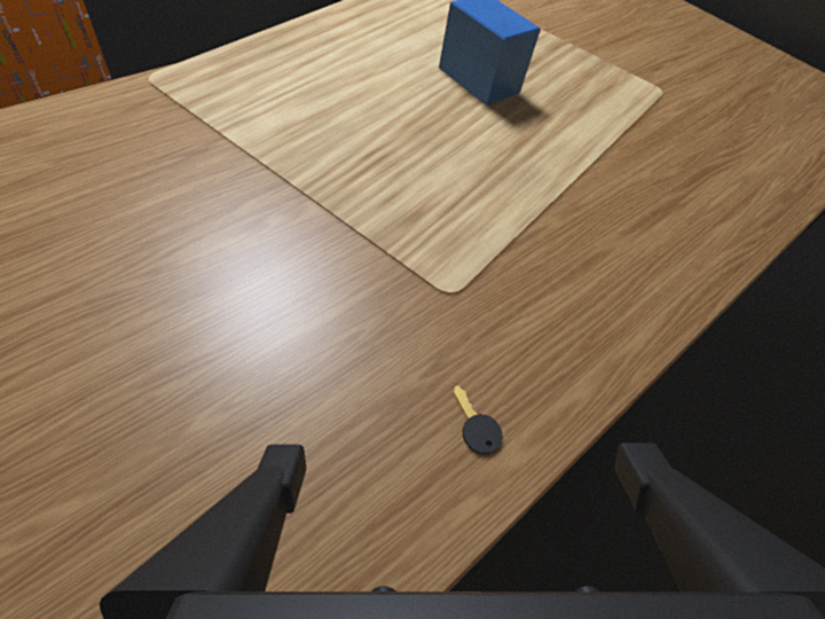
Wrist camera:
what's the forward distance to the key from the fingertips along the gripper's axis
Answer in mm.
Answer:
149mm forward.
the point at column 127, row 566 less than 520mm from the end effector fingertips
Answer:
Yep.
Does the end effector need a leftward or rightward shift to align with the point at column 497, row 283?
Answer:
Easy: right.
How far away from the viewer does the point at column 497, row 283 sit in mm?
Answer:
Approximately 395mm.
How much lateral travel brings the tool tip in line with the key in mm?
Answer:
Roughly 26mm to the right for the key.
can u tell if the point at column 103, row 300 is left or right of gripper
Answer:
Left, that's it.
